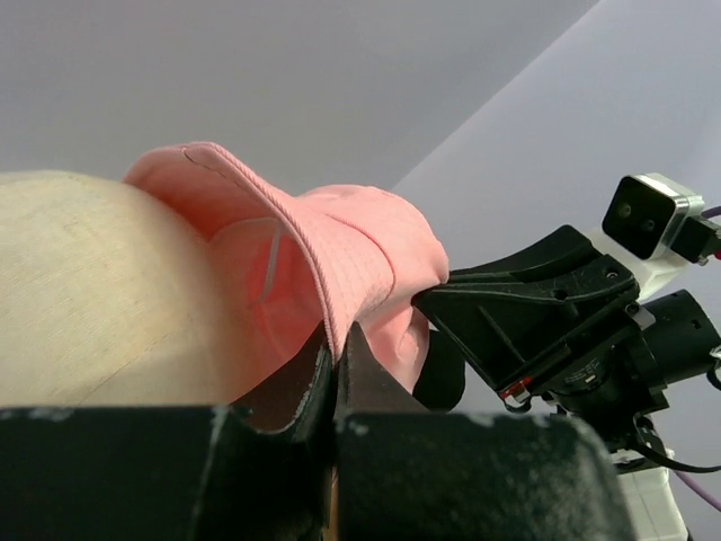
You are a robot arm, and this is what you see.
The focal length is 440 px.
I'd like the distance from the camera to the point at 675,131.
a. 0.774 metres
b. 0.373 metres
a.
Give the depth of the point at 282,175 relative to the camera.
a. 0.390 metres
b. 3.141 metres
c. 1.567 metres
d. 0.782 metres
d.
Quick one: depth of the point at 416,510?
a. 0.029 metres
b. 0.016 metres
a.
Find the distance between the point at 36,158 and the camera.
a. 0.481 metres
b. 0.204 metres
c. 0.740 metres
d. 0.313 metres
a.
What distance separates the point at 403,59 from the camera?
a. 0.672 metres
b. 1.475 metres
a.
How far into the scene is the point at 504,290, counting from the camera?
a. 0.496 metres
b. 0.236 metres
c. 0.112 metres
b.
